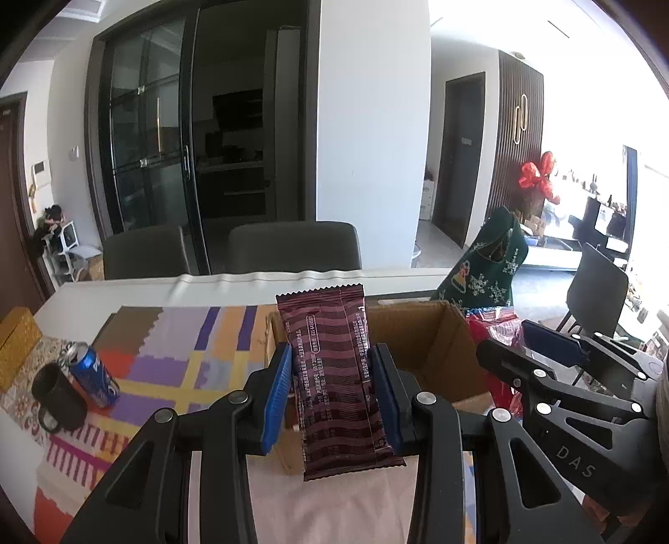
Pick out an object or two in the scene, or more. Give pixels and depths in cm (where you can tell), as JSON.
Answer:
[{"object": "black mug", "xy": [57, 396]}, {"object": "colourful tablecloth", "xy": [176, 347], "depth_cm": 41.3}, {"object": "long maroon striped snack packet", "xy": [337, 377], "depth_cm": 11.1}, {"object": "open cardboard box", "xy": [435, 335], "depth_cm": 33.7}, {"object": "blue soda can", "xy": [94, 373]}, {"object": "yellow box", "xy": [17, 339]}]

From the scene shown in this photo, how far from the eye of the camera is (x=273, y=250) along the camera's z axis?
670 mm

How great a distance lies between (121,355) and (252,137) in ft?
10.578

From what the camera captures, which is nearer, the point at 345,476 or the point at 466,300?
the point at 345,476

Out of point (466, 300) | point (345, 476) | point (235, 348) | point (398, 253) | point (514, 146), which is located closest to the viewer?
point (345, 476)

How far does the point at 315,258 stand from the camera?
0.687m

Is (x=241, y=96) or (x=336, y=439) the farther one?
(x=241, y=96)

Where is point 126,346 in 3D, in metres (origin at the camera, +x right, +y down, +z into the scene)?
(-0.424, 0.127, 0.396)

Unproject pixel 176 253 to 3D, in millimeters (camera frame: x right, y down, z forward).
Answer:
(-493, -98, 708)

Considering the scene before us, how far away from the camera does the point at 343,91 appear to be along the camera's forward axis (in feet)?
3.260

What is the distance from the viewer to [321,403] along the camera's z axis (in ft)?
0.351

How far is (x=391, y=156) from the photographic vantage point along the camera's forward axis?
47.32 inches

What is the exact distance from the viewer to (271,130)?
1279mm

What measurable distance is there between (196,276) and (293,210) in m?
0.966

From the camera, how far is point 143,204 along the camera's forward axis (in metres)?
1.299

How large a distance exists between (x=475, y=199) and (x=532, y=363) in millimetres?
2786

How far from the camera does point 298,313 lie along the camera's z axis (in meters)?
0.126

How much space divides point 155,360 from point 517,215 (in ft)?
9.468
